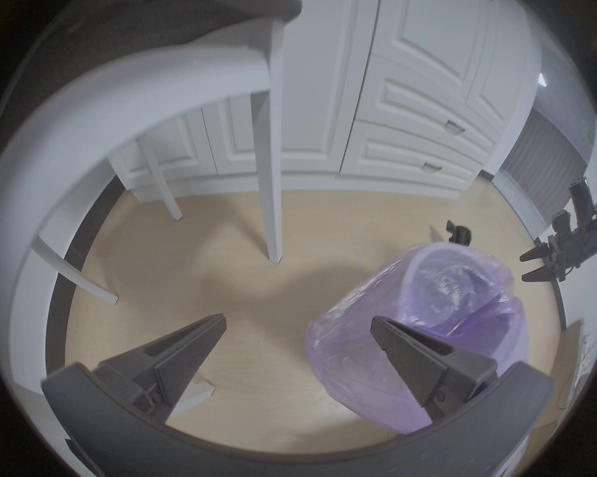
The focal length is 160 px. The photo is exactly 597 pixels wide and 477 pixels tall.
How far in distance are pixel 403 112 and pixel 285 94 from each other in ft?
1.114

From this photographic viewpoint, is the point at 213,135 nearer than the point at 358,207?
Yes

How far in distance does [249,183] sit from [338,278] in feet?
1.368

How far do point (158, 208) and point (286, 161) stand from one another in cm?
50.9

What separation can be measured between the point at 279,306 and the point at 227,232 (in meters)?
0.259

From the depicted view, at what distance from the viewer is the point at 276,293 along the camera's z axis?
0.356m

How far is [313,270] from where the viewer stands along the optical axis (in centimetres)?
39.7

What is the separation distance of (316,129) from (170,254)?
0.538m

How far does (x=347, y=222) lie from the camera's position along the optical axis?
503mm

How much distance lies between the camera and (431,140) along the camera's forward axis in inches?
16.10

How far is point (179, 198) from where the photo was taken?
51.7 cm

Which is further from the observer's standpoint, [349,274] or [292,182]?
[292,182]

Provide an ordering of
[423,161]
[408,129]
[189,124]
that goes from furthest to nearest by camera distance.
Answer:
[423,161] → [408,129] → [189,124]

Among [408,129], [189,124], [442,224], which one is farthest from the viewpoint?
[442,224]

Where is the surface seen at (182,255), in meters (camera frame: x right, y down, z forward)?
(-0.323, 0.045, 0.389)

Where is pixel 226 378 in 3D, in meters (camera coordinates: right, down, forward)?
(-0.142, 0.275, 0.238)

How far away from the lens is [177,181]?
0.460 m

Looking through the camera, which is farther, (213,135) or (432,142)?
(432,142)

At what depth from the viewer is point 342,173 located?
1.699 ft

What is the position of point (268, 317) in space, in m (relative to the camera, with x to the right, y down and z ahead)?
(-0.064, 0.168, 0.323)

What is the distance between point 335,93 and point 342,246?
40.9 centimetres

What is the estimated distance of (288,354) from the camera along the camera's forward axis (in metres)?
0.281

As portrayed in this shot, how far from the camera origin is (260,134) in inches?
6.28
